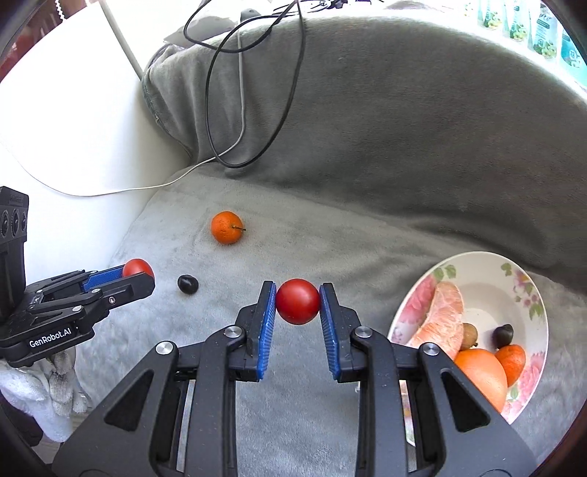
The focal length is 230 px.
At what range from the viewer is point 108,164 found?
0.850ft

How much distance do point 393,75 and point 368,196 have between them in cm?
14.7

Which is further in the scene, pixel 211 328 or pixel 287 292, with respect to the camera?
pixel 211 328

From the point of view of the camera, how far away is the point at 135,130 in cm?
28.1

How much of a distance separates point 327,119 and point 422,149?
91 mm

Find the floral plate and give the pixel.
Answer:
[528,294]

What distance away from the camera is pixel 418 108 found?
0.14 m

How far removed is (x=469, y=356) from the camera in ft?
0.34

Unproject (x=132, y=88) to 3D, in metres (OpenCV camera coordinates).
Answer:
(-0.264, -0.233, 0.240)

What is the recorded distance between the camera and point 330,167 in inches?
9.55

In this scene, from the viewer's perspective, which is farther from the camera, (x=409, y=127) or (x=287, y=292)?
(x=409, y=127)

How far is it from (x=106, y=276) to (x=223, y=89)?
225 millimetres

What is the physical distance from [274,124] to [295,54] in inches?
3.81

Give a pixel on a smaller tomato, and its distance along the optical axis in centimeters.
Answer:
[298,301], 10.8 centimeters

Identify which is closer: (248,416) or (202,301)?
(248,416)

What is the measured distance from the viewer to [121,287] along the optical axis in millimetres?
118

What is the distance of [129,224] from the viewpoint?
32.6 cm

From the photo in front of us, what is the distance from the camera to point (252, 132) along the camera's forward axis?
0.864ft

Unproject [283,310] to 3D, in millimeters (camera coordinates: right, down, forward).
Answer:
(-6, 40, 111)
